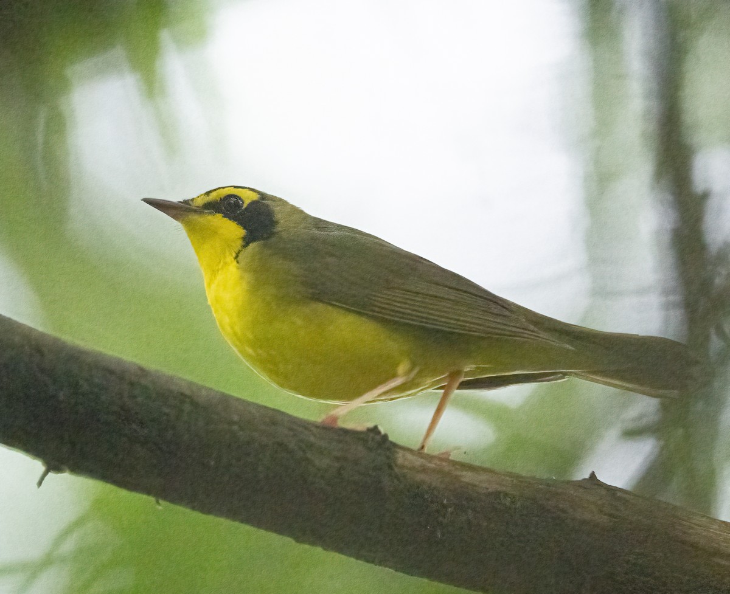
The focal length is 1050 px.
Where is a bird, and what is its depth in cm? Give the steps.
Position in the image: (388, 317)
Edges: (143, 199), (686, 391)
Size in pixels = √((686 - 143)² + (391 - 199)²) = 576 px
Real size ≈ 12.8 cm
Depth = focal length · real size / size in pixels = 1050 · 12.8 / 576 = 23.3 cm
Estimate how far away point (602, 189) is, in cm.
28.8
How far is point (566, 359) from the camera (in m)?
0.24
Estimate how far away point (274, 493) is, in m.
0.19
